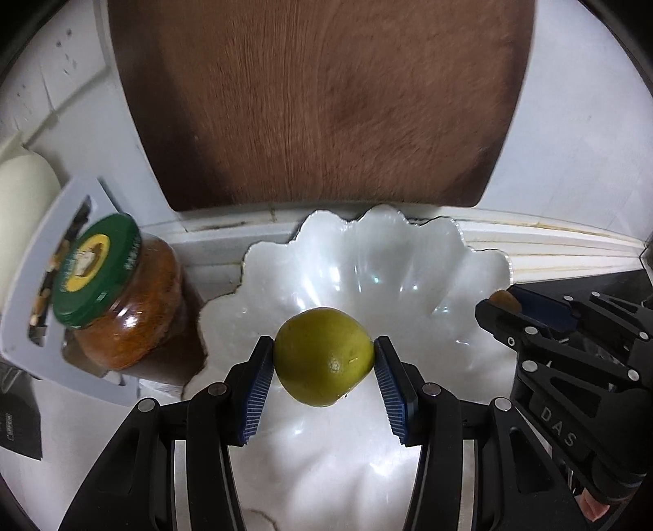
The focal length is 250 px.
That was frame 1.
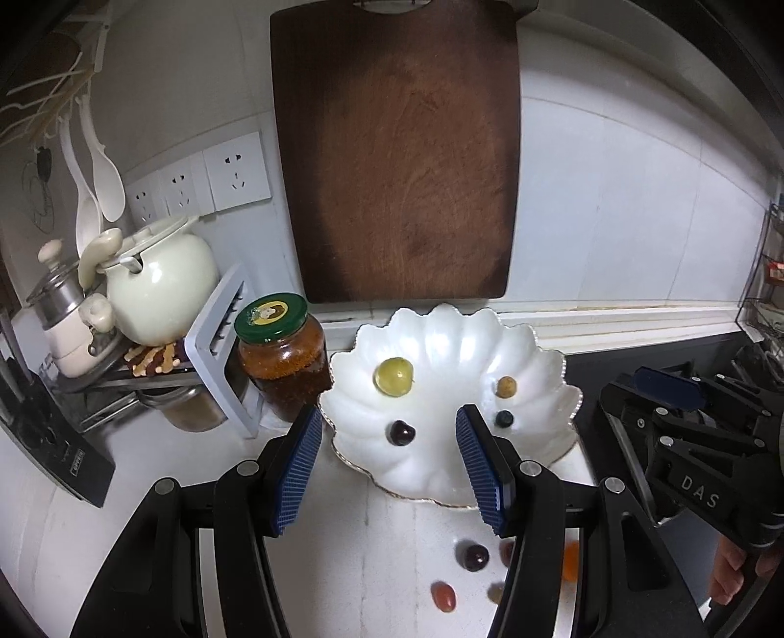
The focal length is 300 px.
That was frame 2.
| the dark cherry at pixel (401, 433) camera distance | 31.0 cm |
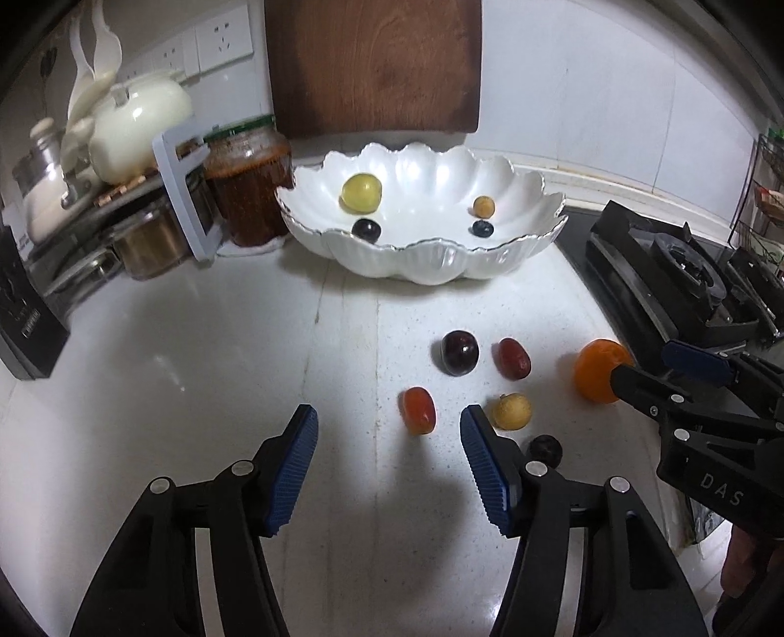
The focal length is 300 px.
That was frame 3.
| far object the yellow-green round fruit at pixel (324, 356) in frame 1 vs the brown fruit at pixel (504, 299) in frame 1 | the brown fruit |
